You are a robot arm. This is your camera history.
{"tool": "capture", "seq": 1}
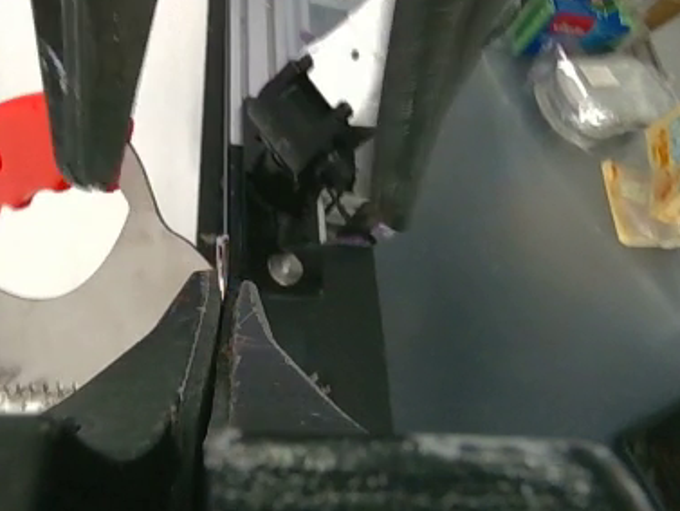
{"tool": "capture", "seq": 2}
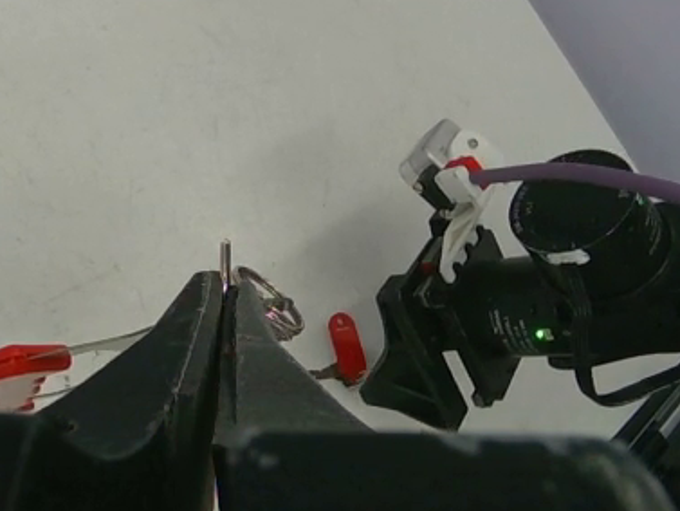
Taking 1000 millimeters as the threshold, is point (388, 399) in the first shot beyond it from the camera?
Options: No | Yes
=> No
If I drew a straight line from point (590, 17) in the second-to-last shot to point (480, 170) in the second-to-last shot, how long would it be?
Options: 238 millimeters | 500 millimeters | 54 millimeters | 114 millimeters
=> 238 millimeters
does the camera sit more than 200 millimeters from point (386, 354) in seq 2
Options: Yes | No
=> Yes
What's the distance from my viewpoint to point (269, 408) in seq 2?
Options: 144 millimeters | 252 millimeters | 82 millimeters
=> 82 millimeters
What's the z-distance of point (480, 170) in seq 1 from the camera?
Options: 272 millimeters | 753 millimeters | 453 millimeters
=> 753 millimeters
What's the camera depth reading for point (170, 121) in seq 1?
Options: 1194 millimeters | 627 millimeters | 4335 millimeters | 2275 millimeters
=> 627 millimeters
